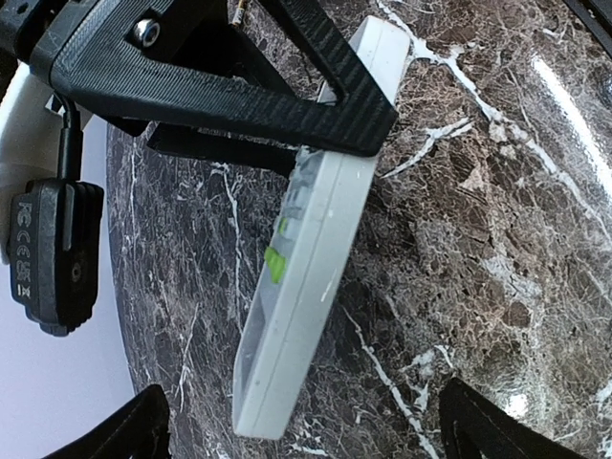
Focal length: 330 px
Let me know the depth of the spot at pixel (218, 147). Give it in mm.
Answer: I'd estimate 135 millimeters.
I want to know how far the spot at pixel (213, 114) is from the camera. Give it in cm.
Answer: Its depth is about 6.7 centimeters.
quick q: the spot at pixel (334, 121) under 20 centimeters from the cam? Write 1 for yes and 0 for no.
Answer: 1
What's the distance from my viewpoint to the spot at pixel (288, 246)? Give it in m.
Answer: 0.089 meters, roughly.
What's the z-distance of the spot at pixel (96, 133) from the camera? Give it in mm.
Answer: Depth: 647 millimeters.
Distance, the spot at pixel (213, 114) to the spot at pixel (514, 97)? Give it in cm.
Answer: I get 18.7 centimeters.
